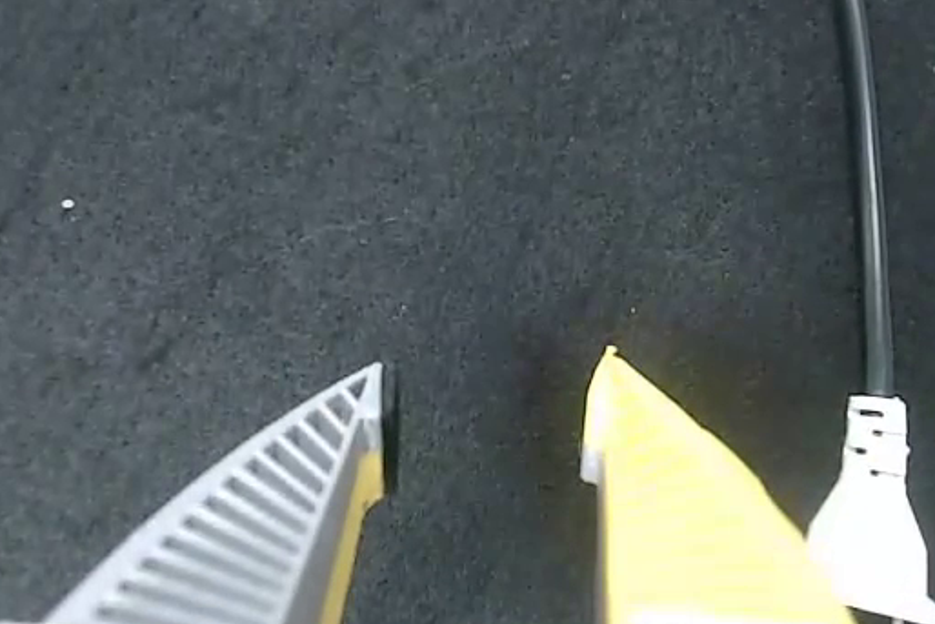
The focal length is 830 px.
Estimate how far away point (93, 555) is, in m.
0.161
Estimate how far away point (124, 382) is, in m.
0.162
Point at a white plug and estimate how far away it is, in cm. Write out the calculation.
Pixel: (866, 541)
Edge pixels: (847, 422), (880, 614)
Apparent size = √((880 - 847)² + (614 - 422)²) = 195 px
Physical size ≈ 3.3 cm
Depth = focal length × physical size / apparent size = 830 × 3.3 / 195 = 14.0 cm
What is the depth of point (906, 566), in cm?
14.3
